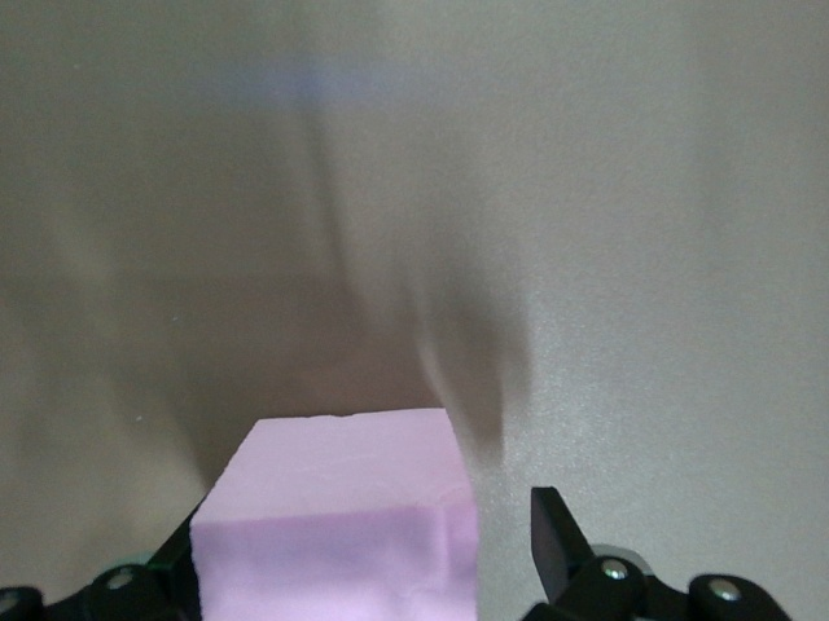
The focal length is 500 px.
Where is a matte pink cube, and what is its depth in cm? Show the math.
Pixel: (334, 518)
Edges: (194, 514), (476, 514)
Apparent size = 476 - 194 = 282 px
Physical size ≈ 6.3 cm
Distance from the camera = focal length * physical size / apparent size = 500 * 6.3 / 282 = 11.2 cm
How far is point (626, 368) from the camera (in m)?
0.168
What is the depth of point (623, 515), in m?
0.178
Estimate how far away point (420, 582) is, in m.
0.111
